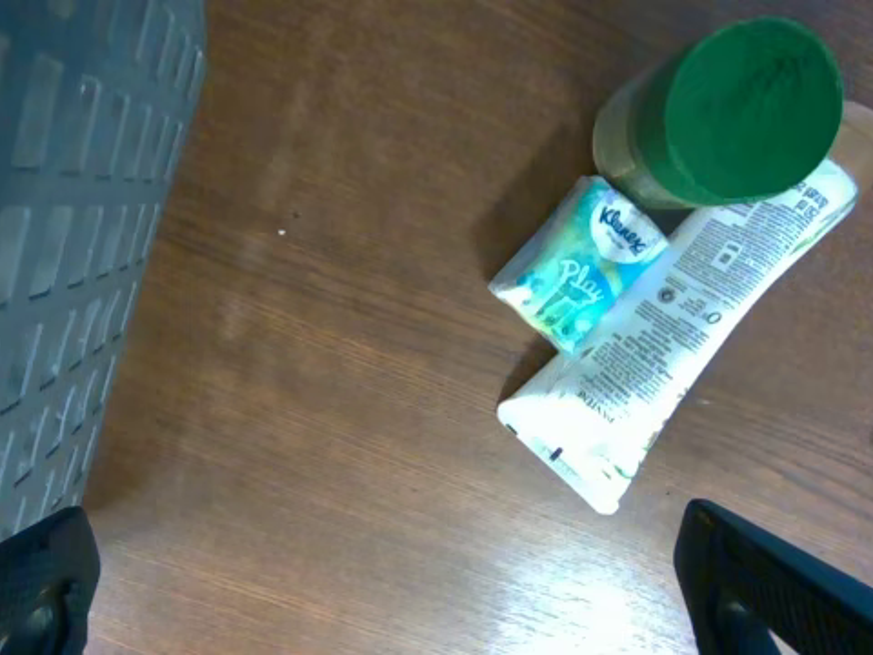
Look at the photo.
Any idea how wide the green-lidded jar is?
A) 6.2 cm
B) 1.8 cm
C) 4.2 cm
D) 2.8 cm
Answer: A)
